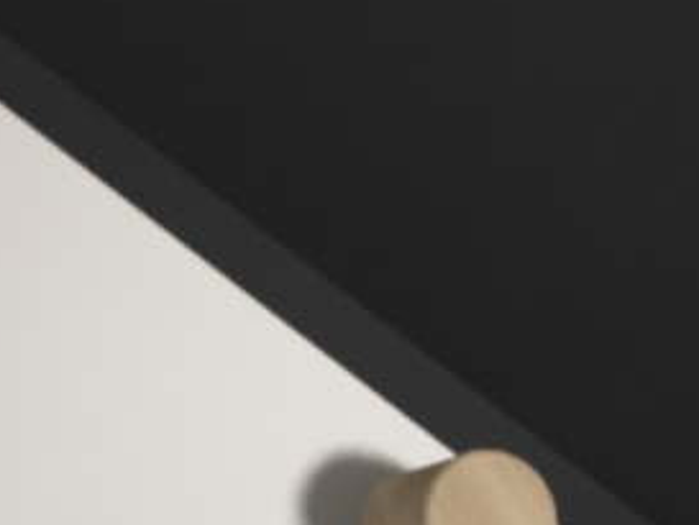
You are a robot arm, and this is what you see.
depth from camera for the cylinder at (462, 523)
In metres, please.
Maybe 0.187 m.
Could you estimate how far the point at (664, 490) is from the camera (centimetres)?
Somewhere near 92.4 cm.
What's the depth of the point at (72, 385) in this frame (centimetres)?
The depth is 22.7 cm.
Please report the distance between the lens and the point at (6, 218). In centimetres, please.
23.5 cm from the camera.
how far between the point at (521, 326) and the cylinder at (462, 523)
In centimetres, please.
About 65.6 cm, straight-line.
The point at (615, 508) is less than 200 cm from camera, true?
Yes.
